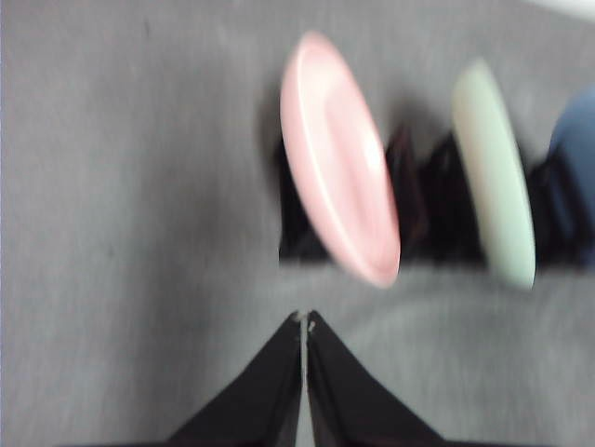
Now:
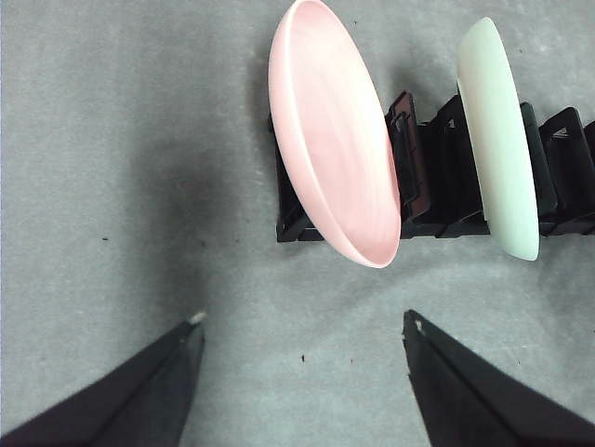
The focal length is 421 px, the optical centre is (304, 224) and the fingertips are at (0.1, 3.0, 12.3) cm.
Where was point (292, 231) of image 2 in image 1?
[293, 254]
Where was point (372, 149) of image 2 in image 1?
[373, 180]
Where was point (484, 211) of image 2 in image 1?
[482, 242]
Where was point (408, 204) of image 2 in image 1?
[408, 231]
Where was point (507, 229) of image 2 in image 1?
[504, 260]
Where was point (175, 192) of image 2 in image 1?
[183, 214]
